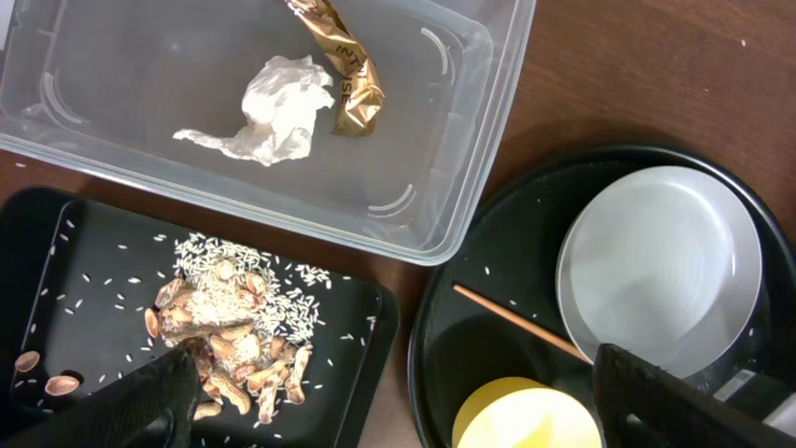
How should the jaws travel relative to themselves to get to the brown-gold wrapper? Report lengths in cm.
=> left by 2.5 centimetres, then up by 3.0 centimetres, then forward by 22.6 centimetres
would 30 centimetres of forward travel leave the gripper short of the small black tray at x=83, y=341
Yes or no?
=> no
Relative to my fingertips, how far to the side is the small black tray at x=83, y=341? Report lengths in cm.
=> left by 24.1 centimetres
